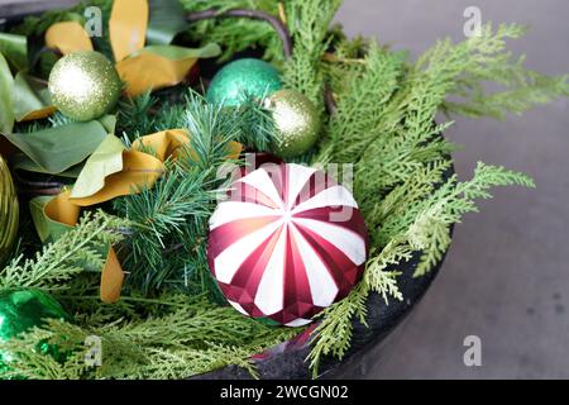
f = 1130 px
[request] In this image, is the striped christmas ball narrower than 20cm?
[reply] yes
[request] Which is nearest the camera out of the small green ornament @ (243,82) and the striped christmas ball?
[reply] Between the small green ornament @ (243,82) and the striped christmas ball, the one closer to the camera is the striped christmas ball.
[request] I need the length of the small green ornament @ (243,82).
[reply] The longest measurement of the small green ornament @ (243,82) is around 6.5cm.
